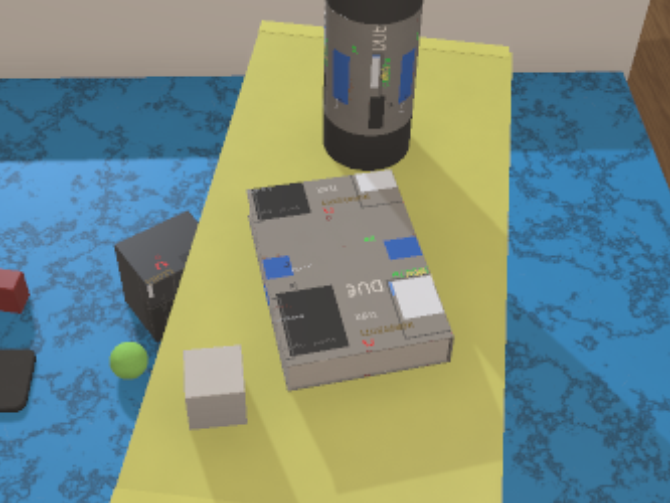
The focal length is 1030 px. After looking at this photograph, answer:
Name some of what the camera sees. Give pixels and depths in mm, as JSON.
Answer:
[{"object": "bottle", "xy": [373, 3], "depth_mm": 744}, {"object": "block", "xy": [3, 290], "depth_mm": 1142}, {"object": "ball", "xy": [127, 361], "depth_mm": 1085}]

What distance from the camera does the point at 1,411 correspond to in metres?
1.08

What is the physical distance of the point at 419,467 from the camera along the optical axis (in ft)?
2.23

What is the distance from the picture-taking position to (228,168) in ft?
2.85

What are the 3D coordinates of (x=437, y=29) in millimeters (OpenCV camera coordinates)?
(144, -311, 1418)

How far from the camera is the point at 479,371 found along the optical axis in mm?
733

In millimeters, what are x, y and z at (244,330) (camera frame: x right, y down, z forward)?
(-65, 57, 754)

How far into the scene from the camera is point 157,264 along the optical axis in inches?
43.07

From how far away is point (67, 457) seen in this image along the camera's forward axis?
1049 mm

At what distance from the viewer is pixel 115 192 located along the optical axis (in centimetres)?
130.1

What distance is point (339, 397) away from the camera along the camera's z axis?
2.351 ft
